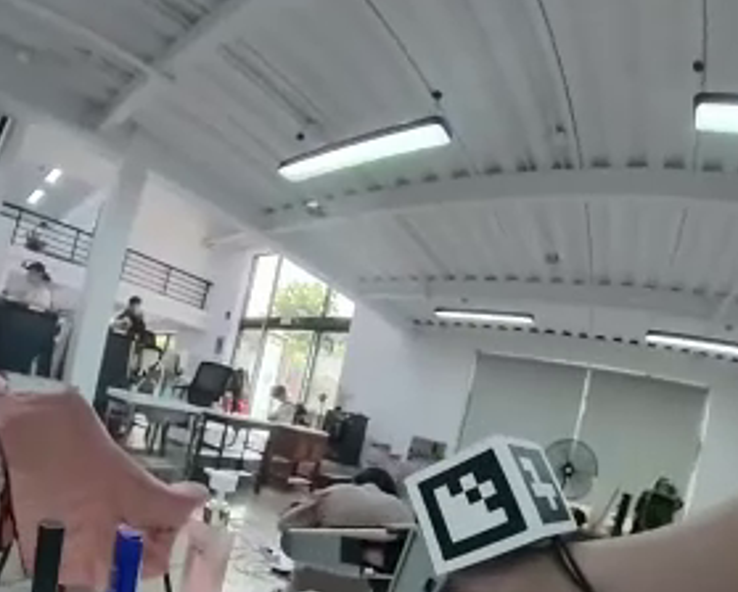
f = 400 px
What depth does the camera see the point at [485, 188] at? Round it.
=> I'd estimate 317 centimeters.
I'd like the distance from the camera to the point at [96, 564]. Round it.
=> The depth is 73 centimeters.
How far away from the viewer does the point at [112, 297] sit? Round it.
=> The camera is 268 centimeters from the point at [112, 297].
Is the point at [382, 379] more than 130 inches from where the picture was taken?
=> Yes
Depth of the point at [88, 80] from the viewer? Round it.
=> About 237 centimeters.
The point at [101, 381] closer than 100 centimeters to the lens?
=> No
